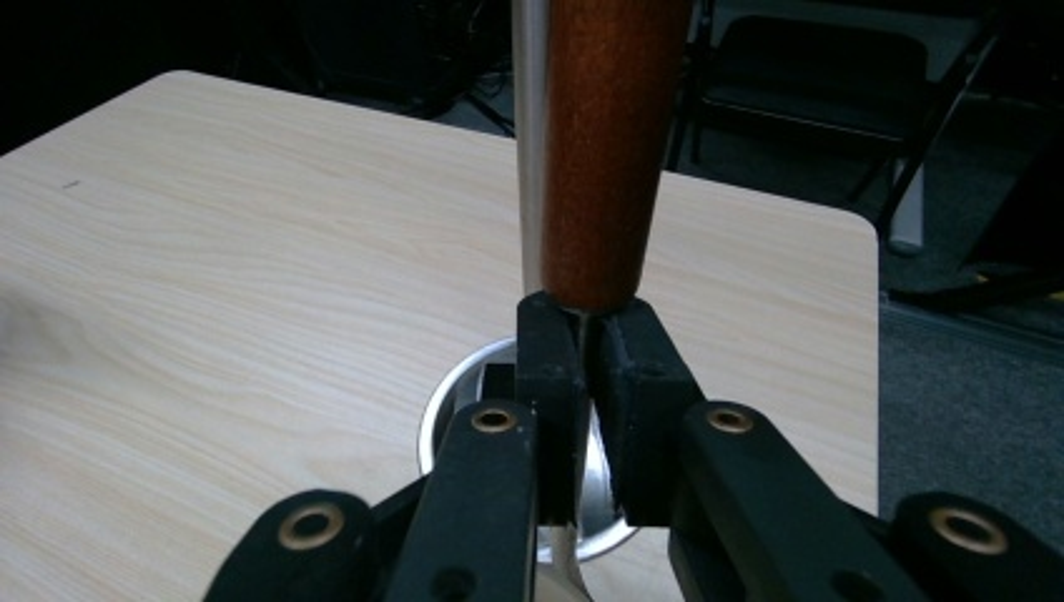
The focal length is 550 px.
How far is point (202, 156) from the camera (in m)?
0.533
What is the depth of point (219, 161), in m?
0.527
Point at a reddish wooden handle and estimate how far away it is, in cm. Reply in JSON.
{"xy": [616, 46], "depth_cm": 6.9}
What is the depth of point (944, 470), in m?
0.952
